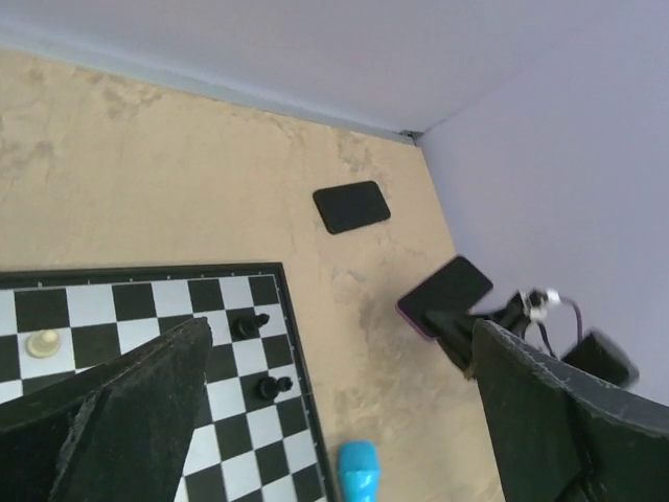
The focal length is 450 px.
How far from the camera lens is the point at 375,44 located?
0.628 metres

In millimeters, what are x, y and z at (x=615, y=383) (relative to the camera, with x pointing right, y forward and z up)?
(307, 465, -144)

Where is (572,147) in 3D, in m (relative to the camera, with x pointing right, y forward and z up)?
(0.402, 0.730, 0.174)

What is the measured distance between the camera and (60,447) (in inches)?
3.02

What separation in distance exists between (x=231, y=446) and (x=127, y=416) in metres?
0.372

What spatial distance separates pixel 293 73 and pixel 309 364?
405 millimetres

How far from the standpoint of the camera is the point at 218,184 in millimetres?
560

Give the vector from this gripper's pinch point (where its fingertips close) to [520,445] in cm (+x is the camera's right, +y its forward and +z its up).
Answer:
(4.1, -4.7, -2.0)

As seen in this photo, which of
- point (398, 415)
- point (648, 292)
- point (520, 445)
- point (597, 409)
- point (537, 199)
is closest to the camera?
point (597, 409)

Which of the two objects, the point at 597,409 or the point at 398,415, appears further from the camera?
the point at 398,415

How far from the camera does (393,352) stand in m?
0.650

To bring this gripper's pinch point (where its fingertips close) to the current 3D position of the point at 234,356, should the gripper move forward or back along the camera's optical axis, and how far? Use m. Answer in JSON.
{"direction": "forward", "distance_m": 0.321}

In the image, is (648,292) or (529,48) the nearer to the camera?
(648,292)

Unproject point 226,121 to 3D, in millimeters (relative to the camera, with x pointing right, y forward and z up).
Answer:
(-142, 606, 171)

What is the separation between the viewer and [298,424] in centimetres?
48.7

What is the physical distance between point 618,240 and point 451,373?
1.124 ft

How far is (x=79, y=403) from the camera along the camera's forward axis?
83mm

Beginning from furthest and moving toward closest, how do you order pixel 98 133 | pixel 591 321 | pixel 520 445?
pixel 591 321 → pixel 98 133 → pixel 520 445

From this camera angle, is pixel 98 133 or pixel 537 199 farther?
pixel 537 199

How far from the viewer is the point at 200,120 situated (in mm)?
577

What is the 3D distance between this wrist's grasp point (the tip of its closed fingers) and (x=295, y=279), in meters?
0.437

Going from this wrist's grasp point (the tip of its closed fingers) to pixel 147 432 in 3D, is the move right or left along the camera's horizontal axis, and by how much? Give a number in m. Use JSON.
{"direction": "left", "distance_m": 0.046}

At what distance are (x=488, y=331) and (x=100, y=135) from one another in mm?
482

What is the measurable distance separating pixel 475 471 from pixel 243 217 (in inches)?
20.26

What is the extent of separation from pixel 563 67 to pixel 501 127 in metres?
0.141

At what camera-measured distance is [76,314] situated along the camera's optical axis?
1.286ft

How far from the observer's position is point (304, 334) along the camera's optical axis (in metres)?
0.561
